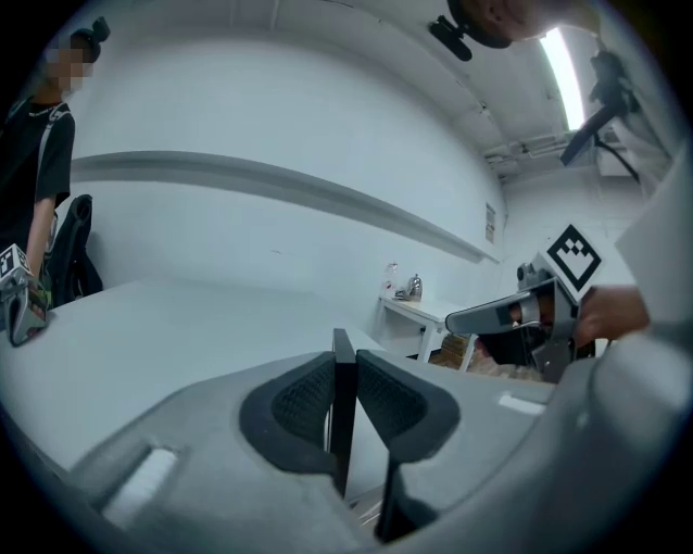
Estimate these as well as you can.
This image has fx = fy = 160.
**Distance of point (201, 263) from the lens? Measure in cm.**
79.9 cm

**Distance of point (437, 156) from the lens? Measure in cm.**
126.6 cm

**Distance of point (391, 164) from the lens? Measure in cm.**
106.7 cm

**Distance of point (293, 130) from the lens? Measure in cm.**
76.3 cm

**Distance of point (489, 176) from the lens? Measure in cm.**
180.7 cm

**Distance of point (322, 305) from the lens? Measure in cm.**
81.1 cm

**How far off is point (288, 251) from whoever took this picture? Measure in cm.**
101.1 cm

